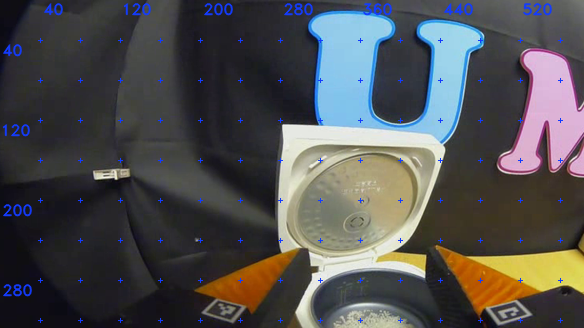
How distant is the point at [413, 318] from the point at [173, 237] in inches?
approx. 25 inches
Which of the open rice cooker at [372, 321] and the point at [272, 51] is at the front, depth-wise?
the open rice cooker at [372, 321]
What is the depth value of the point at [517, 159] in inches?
approx. 15 inches
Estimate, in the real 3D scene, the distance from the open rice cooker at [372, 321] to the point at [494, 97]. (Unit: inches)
approx. 21 inches
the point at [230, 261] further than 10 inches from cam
yes
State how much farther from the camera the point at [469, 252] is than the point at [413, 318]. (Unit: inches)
approx. 7 inches
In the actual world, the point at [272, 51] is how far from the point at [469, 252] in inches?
approx. 29 inches
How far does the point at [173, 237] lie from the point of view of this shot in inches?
approx. 26 inches
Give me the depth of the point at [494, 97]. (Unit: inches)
approx. 14 inches
